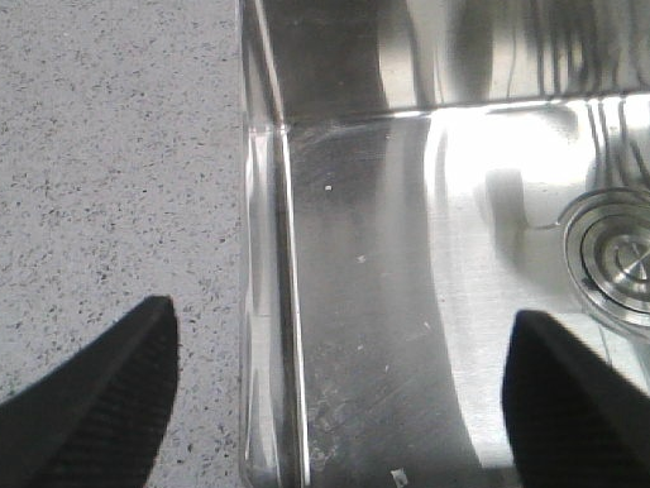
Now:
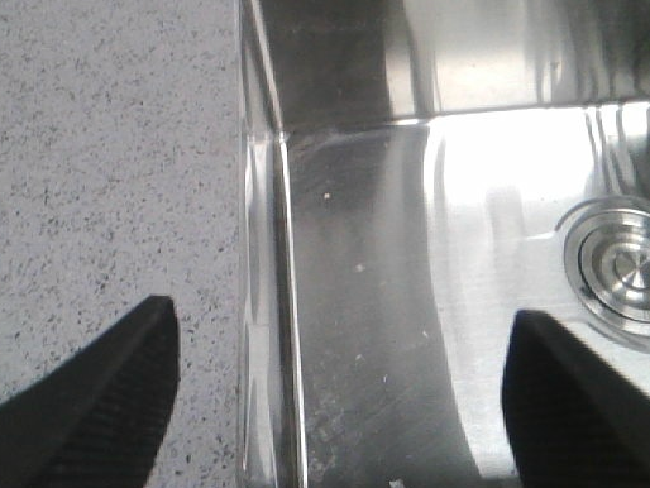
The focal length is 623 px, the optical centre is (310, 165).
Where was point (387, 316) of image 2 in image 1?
[388, 308]
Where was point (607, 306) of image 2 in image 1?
[609, 297]
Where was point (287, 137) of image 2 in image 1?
[288, 129]
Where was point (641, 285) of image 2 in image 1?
[643, 276]
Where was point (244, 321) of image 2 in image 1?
[246, 312]
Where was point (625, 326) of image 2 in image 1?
[626, 317]
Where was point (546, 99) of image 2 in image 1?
[549, 91]
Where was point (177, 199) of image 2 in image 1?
[178, 190]
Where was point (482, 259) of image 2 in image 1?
[483, 251]
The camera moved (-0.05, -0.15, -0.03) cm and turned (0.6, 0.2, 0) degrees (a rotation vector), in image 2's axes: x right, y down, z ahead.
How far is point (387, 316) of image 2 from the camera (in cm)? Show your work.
Match in image 1: (388, 308)
Lens distortion: small
Corrected for the turn = (388, 308) rotated by (-0.6, -0.2, 0) degrees = (386, 315)
Disparity in x = 386 - 387 = -1 px, too small to triangulate
Depth ≈ 47.3 cm
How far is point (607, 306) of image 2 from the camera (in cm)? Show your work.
Match in image 1: (609, 297)
Lens distortion: small
Corrected for the turn = (609, 297) rotated by (-0.6, -0.2, 0) degrees = (607, 304)
Disparity in y = 304 - 306 = -2 px, too small to triangulate
Depth ≈ 48.3 cm
